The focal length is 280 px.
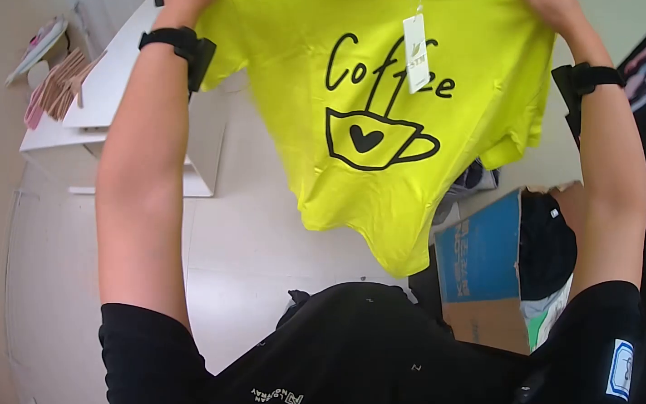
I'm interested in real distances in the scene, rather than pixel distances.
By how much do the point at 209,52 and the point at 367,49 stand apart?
218 millimetres

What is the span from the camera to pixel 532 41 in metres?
0.244

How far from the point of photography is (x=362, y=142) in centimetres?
49.9

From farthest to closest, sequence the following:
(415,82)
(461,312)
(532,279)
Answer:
1. (461,312)
2. (532,279)
3. (415,82)

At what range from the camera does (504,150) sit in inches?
15.63

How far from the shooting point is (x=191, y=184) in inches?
48.66

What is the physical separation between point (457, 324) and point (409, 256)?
520 mm

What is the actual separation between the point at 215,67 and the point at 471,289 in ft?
2.897

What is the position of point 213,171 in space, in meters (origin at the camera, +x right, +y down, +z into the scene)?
(-0.601, -0.158, 1.441)

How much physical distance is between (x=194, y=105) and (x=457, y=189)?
4.832 feet

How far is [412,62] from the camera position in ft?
1.025

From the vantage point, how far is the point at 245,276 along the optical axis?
1392 millimetres

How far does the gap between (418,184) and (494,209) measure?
38.3cm

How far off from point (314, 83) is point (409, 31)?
19.1 centimetres

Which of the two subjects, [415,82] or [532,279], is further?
[532,279]

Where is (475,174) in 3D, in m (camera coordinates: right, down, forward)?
(0.760, -0.134, 1.249)

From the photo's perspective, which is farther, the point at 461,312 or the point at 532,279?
the point at 461,312

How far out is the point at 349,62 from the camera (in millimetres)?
383

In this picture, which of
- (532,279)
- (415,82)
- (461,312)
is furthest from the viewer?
(461,312)

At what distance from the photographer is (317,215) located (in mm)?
664

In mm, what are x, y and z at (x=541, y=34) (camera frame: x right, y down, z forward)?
(281, -218, 231)

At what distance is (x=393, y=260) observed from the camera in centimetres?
59.0
